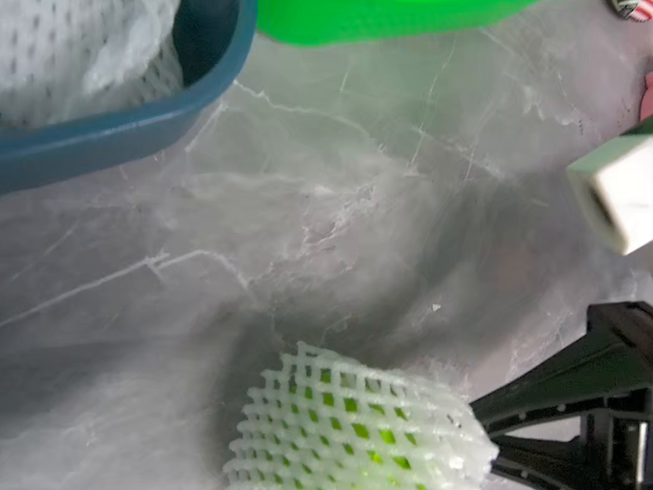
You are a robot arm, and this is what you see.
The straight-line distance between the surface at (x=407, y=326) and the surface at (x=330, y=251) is 6.0 cm.
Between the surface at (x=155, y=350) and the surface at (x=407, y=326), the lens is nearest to the surface at (x=155, y=350).
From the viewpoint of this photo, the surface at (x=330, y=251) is 22.3 cm away.
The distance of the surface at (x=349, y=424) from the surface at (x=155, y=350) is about 9.2 cm.
